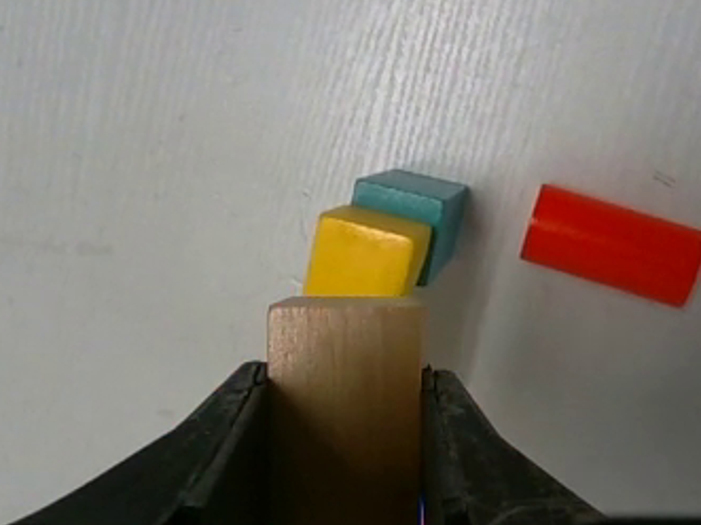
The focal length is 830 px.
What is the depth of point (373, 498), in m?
0.09
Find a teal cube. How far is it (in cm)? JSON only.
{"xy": [422, 200], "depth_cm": 22.3}
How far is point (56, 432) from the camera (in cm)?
31.8
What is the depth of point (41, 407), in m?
0.32
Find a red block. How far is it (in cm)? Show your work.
Pixel: (587, 238)
Endpoints: (533, 220), (698, 272)
Size in the image = sqrt((698 - 533)^2 + (272 - 220)^2) = 173 px
Real size: about 4.9 cm
Distance from the camera = focal length * real size / size in the image = 830 * 4.9 / 173 = 23.5 cm
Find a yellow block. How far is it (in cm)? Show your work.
Pixel: (365, 252)
Endpoints: (315, 247), (420, 269)
Size in the image = sqrt((420 - 315)^2 + (269 - 247)^2) = 107 px
Real size: about 2.7 cm
Distance from the camera = focal length * real size / size in the image = 830 * 2.7 / 107 = 20.9 cm
